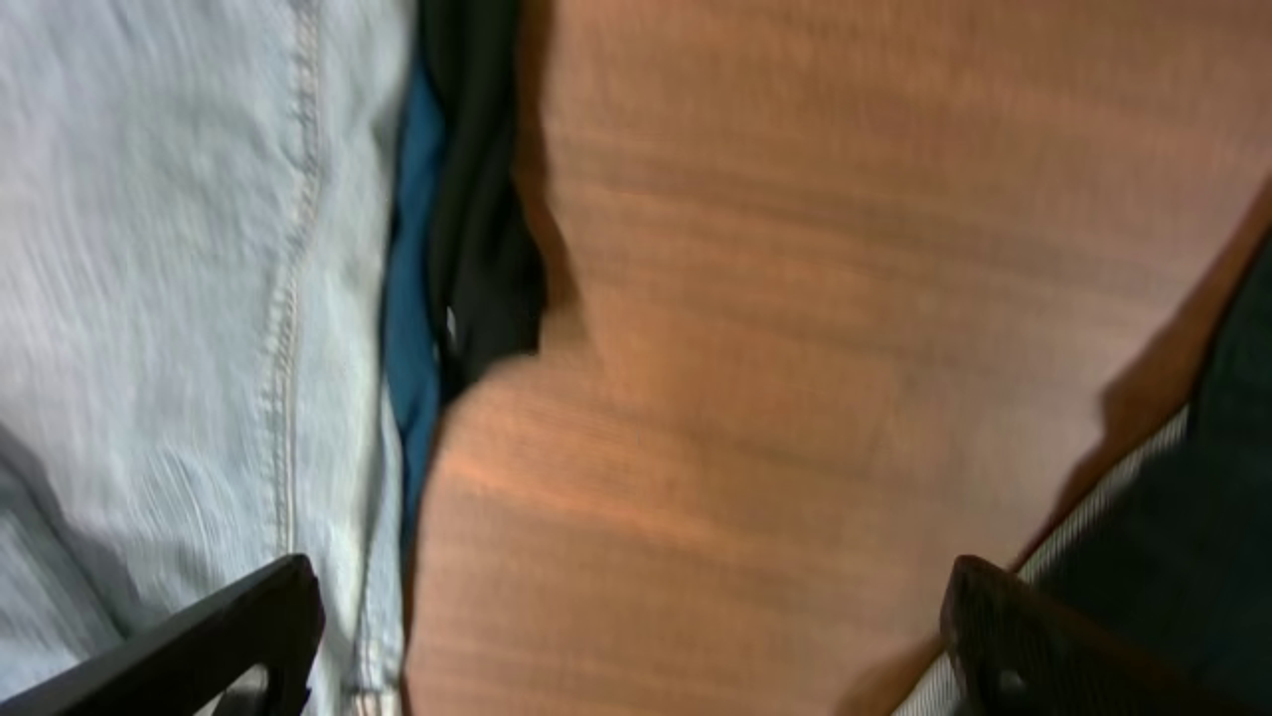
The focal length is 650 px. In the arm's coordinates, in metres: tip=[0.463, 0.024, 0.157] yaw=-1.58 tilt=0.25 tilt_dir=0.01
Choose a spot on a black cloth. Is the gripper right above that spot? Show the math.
Black cloth: pixel (487, 287)
Where the gripper would land: (637, 359)
Offset right in the image ≈ -0.050 m
Offset up in the image ≈ 0.032 m
Image right, in the arm's axes = (cos(yaw), sin(yaw)) = (cos(-1.58), sin(-1.58)) = (-0.009, -1.000)
Image up, in the arm's axes = (-sin(yaw), cos(yaw)) = (1.000, -0.009)
Move = offset right × image right + offset up × image up = -0.050 × (-0.009, -1.000) + 0.032 × (1.000, -0.009) = (0.032, 0.050) m
Goal = tip + move = (0.463, 0.024) + (0.032, 0.050) = (0.495, 0.074) m
Length of the move = √(0.032² + 0.050²) = 0.059 m
Lined up (within 0.02 m)? 0.059 ≥ 0.02, so no
